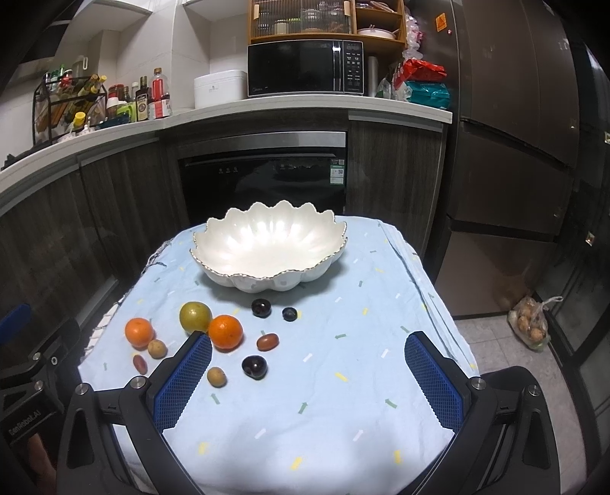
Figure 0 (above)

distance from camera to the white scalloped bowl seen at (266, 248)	46.9 cm
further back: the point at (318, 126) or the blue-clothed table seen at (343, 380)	The point at (318, 126)
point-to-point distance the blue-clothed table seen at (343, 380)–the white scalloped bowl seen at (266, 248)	31.0 cm
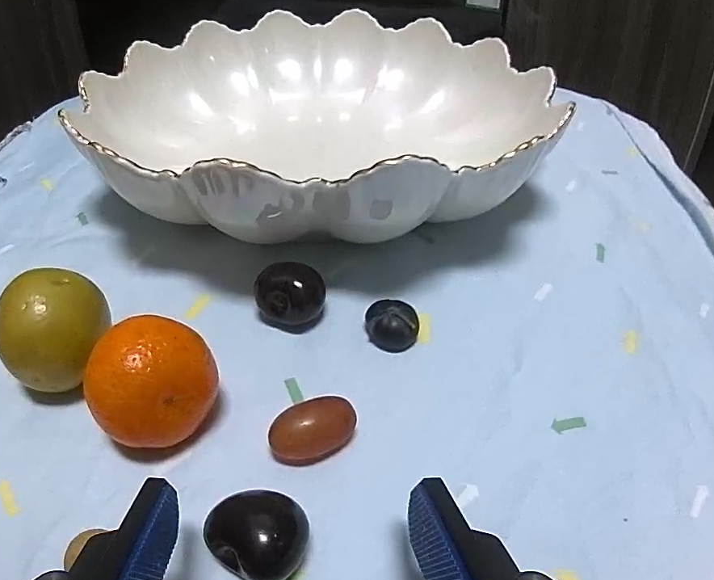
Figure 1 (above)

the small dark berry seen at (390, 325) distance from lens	18.5 cm
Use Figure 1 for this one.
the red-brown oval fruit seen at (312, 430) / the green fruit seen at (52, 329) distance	9.4 cm
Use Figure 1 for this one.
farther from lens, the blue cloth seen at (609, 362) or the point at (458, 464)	The blue cloth seen at (609, 362)
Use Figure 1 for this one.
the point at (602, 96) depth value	57.5 cm
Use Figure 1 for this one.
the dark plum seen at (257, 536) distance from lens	11.2 cm
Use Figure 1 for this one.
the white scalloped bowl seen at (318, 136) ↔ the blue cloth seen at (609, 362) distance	21.8 cm
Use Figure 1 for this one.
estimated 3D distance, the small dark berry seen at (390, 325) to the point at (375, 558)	8.6 cm
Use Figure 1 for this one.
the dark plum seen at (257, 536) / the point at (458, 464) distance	7.1 cm
